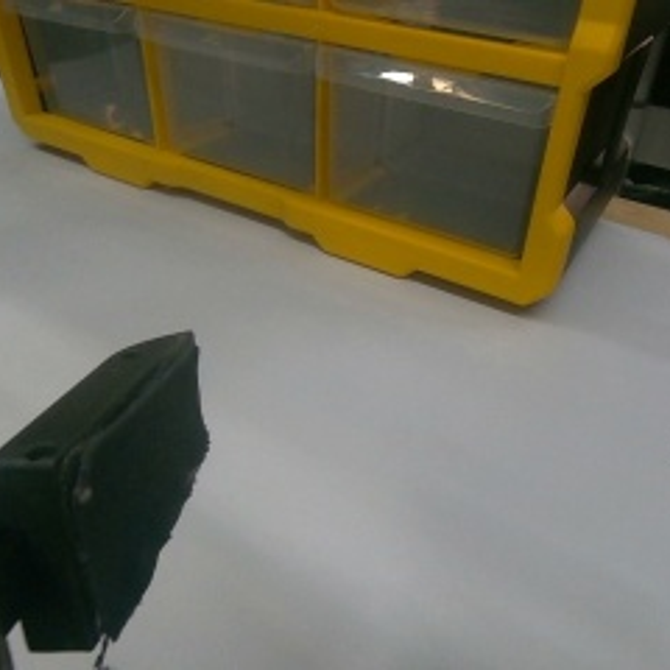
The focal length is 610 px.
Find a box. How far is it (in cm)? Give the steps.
Pixel: (439, 129)
Edges: (407, 220), (441, 68)
Apparent size = sqrt((441 - 407)**2 + (220 - 68)**2) = 156 px
True size ~ 7.7 cm
Depth = focal length * true size / apparent size = 610 * 7.7 / 156 = 30.1 cm
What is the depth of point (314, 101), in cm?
30.7
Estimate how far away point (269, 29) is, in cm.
29.5
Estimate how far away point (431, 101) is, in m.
0.266
